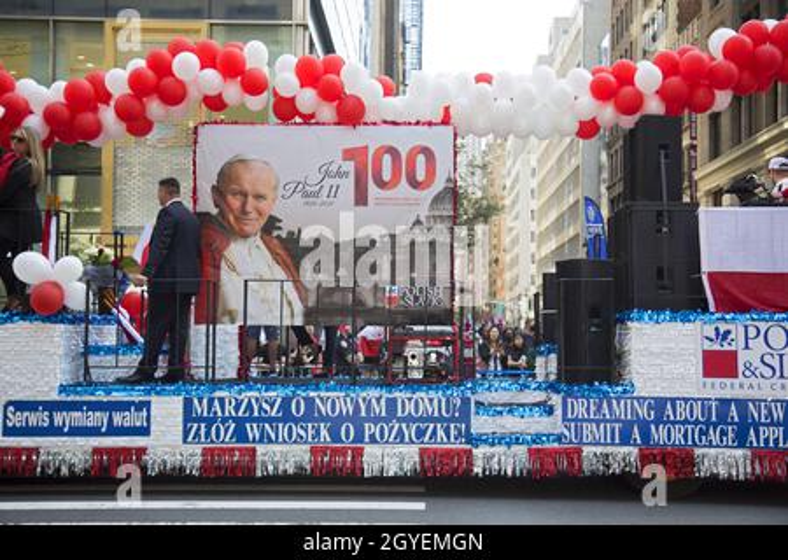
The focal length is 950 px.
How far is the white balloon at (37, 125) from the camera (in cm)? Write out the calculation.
Endpoints: (25, 117), (48, 135)
True span: about 25.8 cm
Apparent span = sqrt((48 - 25)^2 + (135 - 117)^2) = 29 px
Distance from the camera = focal length * true span / apparent span = 950 * 25.8 / 29 = 845.2 cm
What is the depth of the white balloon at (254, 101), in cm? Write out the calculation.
Endpoints: (243, 100), (268, 100)
True span: about 23.5 cm
Apparent span = 268 - 243 = 25 px
Distance from the camera = focal length * true span / apparent span = 950 * 23.5 / 25 = 893.0 cm
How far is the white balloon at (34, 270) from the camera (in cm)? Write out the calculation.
Endpoints: (12, 268), (52, 268)
True span: about 31.3 cm
Apparent span = 52 - 12 = 40 px
Distance from the camera = focal length * true span / apparent span = 950 * 31.3 / 40 = 743.4 cm
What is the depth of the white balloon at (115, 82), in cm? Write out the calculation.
Endpoints: (115, 68), (115, 96)
True span: about 26.2 cm
Apparent span = 96 - 68 = 28 px
Distance from the camera = focal length * true span / apparent span = 950 * 26.2 / 28 = 888.9 cm
